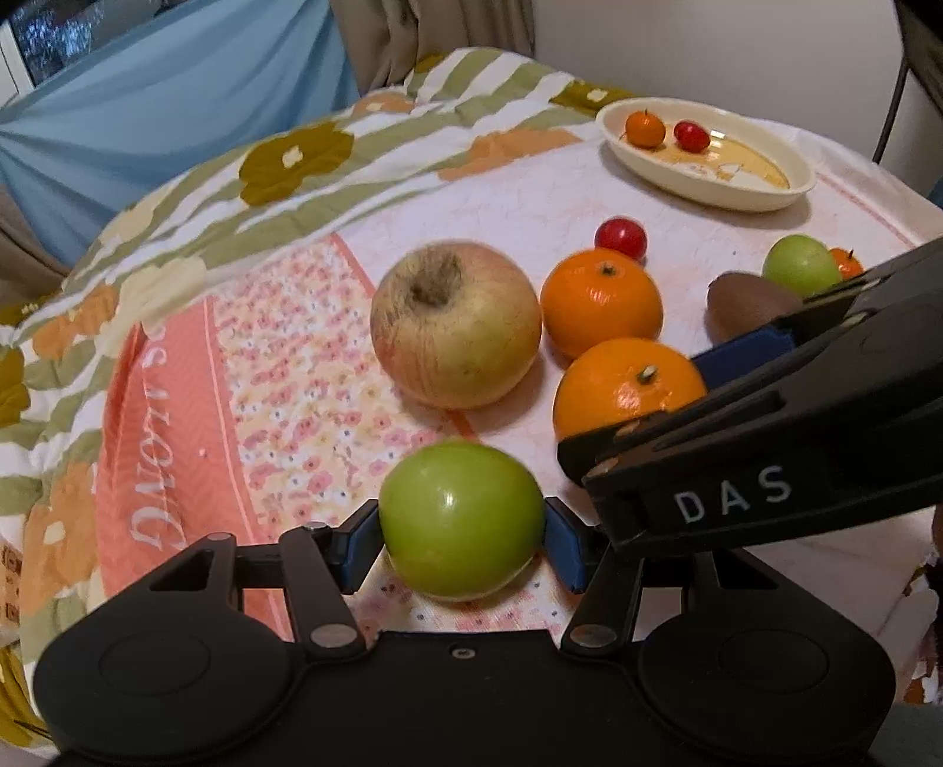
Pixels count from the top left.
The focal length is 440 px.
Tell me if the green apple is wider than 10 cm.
no
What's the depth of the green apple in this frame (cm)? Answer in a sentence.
From the lens, the green apple is about 12 cm away.
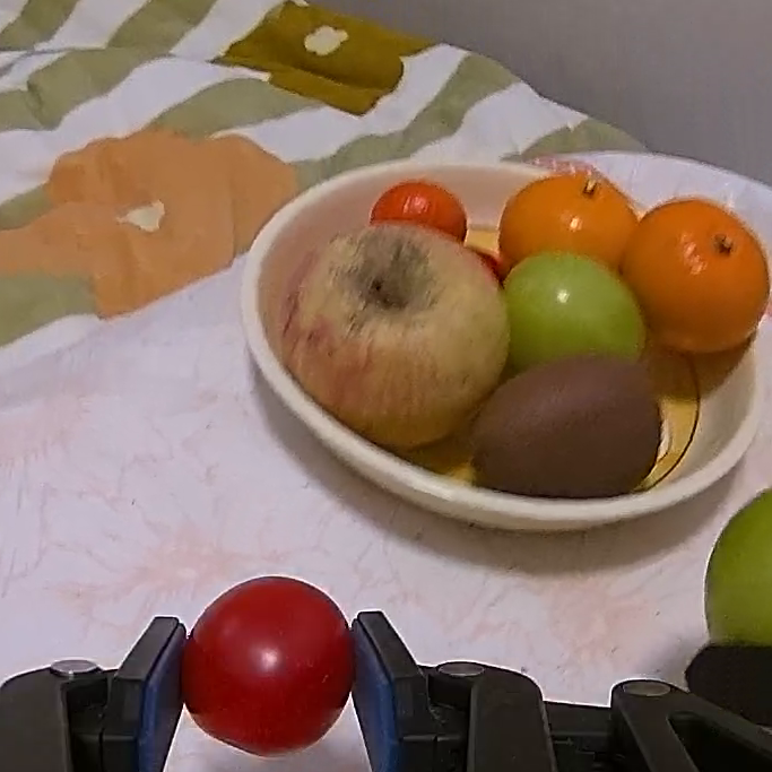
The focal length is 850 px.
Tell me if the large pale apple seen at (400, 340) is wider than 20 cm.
no
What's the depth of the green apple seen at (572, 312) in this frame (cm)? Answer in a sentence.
From the lens, the green apple seen at (572, 312) is about 27 cm away.
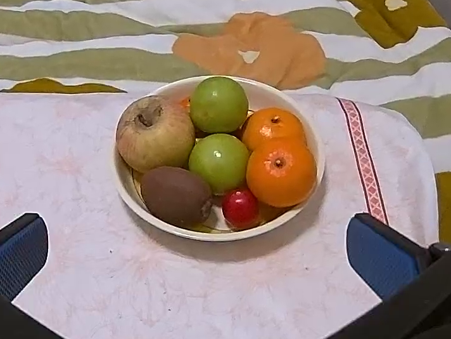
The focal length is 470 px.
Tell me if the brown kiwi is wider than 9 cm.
no
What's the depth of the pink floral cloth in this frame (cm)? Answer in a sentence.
From the lens, the pink floral cloth is about 47 cm away.
